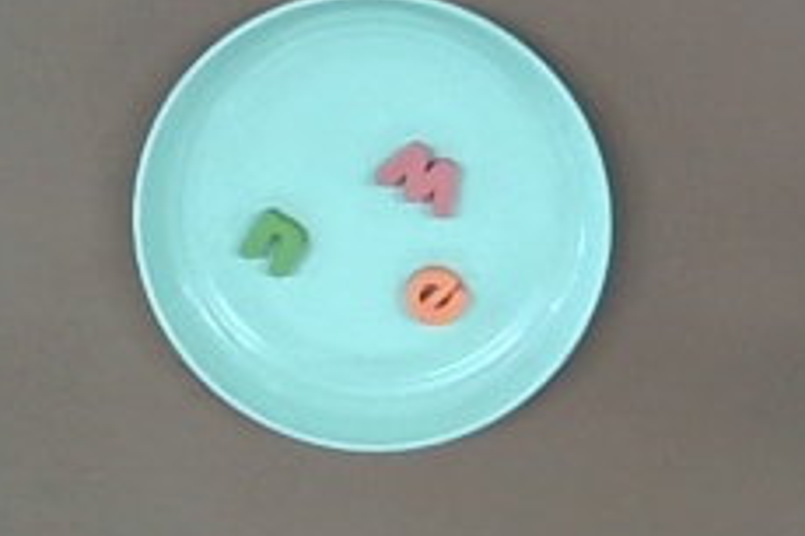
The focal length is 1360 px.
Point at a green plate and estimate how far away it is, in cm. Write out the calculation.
Location: (215, 313)
Endpoints: (134, 220), (614, 220)
Size in the image = 614 - 134 = 480 px
Real size: about 20.0 cm
Depth = focal length * real size / size in the image = 1360 * 20.0 / 480 = 56.7 cm
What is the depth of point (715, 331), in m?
0.592
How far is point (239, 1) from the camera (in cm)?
57.2
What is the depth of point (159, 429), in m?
0.607
